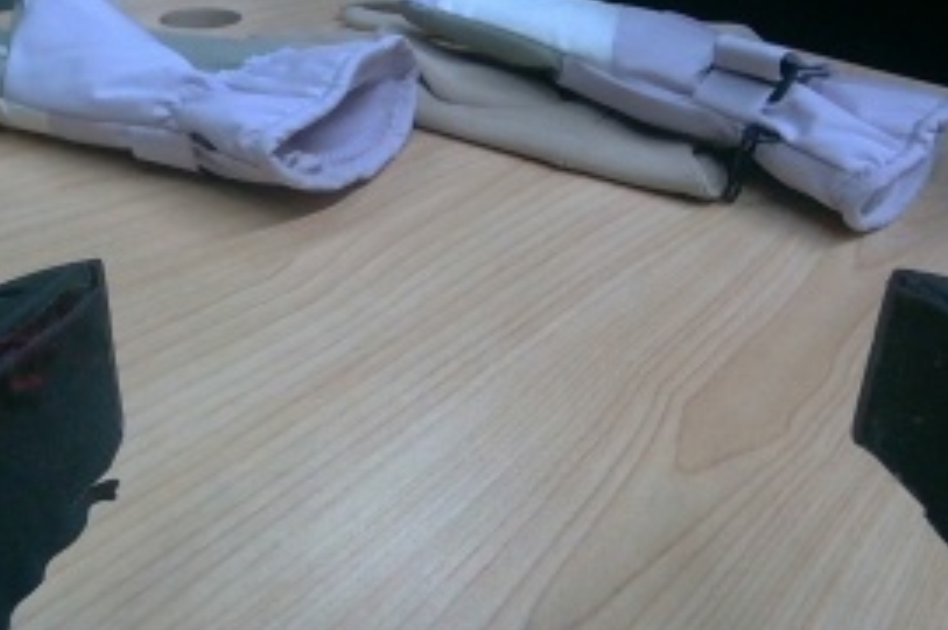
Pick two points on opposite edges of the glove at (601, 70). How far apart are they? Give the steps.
Actual size ≈ 23.2 cm
Edge pixels: (401, 9), (930, 171)
Size in pixels = √((930 - 401)² + (171 - 9)²) = 553 px
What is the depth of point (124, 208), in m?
0.267
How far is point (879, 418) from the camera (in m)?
0.083
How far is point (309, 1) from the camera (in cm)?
51.3
